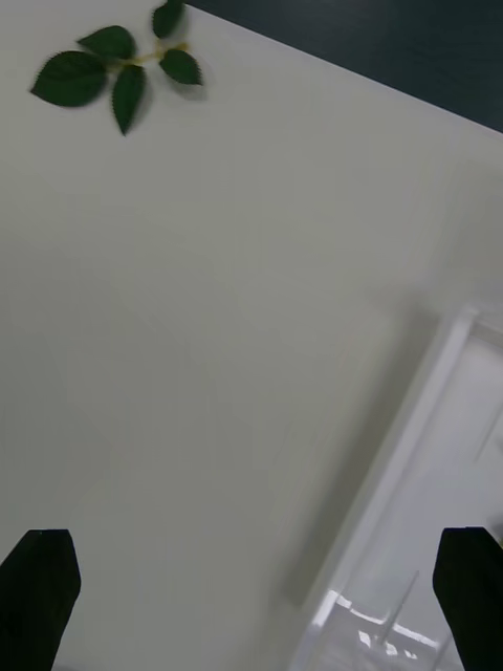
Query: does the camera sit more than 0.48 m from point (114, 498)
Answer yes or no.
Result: no
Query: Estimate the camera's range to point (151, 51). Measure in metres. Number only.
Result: 0.357
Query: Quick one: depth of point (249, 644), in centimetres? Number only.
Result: 36.9
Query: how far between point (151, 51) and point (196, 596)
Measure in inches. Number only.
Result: 19.2
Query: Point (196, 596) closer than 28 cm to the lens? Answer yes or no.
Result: no
